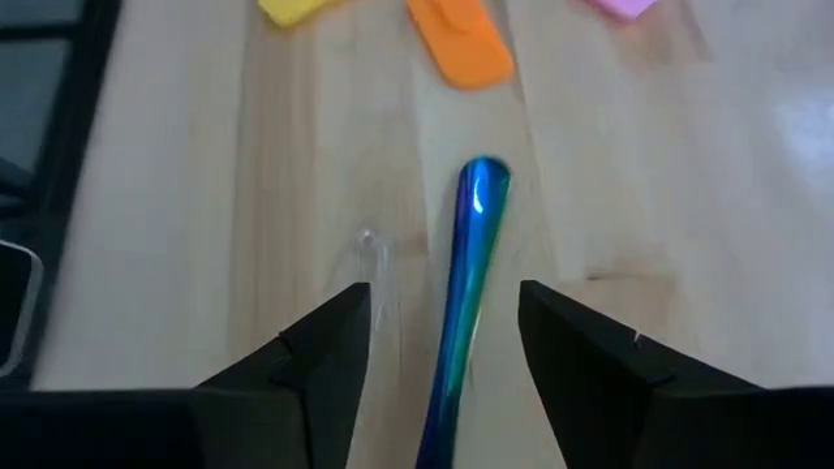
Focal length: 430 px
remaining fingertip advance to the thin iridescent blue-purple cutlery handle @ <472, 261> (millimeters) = 44
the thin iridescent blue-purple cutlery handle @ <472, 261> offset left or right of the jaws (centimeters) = right: 1.0
